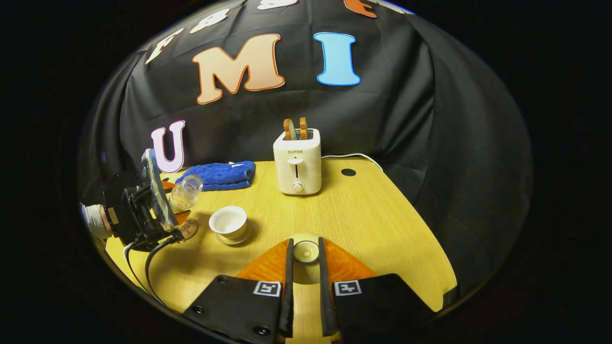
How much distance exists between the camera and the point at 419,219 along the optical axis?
0.990 ft

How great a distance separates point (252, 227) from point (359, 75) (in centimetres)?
67.4

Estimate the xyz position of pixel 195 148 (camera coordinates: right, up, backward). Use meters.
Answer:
(-0.563, 0.159, -0.617)

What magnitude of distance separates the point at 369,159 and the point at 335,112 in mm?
279

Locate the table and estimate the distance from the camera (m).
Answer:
(363, 215), 0.349 m

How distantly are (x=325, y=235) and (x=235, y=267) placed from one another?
0.20 m

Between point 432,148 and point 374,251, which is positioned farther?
point 432,148

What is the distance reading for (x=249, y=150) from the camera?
0.65 metres

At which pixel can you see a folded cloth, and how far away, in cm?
(217, 175), 51.8 cm

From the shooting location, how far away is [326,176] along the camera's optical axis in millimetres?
532

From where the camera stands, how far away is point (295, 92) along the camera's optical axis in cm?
50.8

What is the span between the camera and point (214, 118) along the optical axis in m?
0.55

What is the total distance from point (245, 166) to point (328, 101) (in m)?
0.43

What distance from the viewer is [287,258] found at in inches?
4.12

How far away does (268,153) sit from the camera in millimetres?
661

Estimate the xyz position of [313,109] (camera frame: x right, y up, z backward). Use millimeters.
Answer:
(27, 296, -548)

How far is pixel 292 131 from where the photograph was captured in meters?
0.47

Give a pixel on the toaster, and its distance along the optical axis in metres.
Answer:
[297,162], 0.363 metres

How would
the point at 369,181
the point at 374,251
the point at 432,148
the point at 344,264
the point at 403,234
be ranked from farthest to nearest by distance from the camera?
the point at 432,148
the point at 369,181
the point at 403,234
the point at 374,251
the point at 344,264

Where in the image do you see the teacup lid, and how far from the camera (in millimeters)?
[306,252], 125 millimeters

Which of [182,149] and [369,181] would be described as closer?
[369,181]
